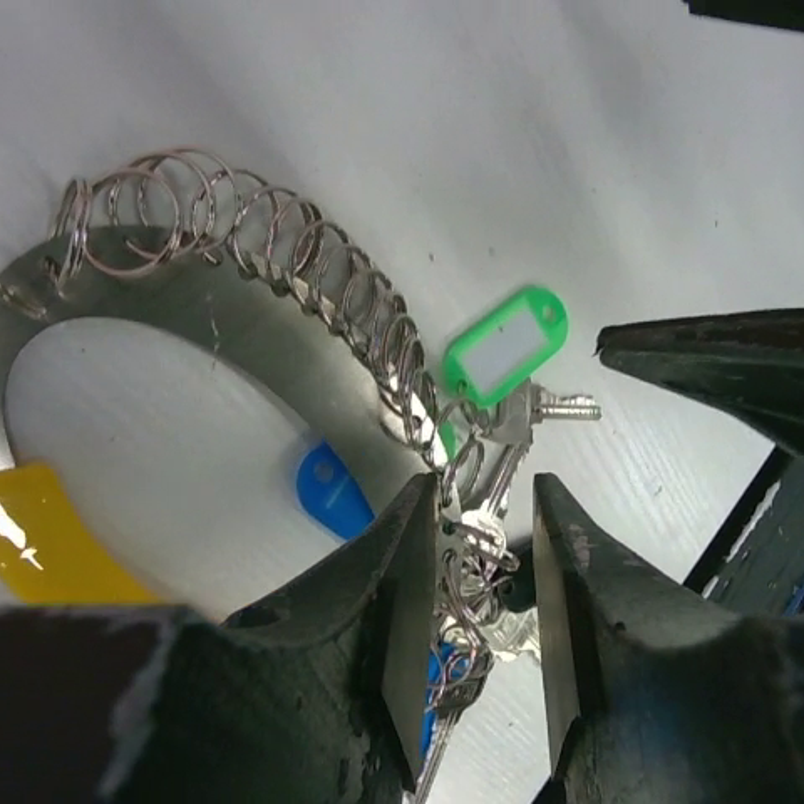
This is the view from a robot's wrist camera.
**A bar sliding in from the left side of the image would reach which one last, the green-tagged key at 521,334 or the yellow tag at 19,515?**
the green-tagged key

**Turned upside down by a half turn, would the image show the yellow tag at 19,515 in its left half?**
no

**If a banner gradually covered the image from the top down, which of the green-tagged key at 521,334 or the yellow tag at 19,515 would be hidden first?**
the green-tagged key

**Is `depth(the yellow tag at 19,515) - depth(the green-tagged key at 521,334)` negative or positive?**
negative

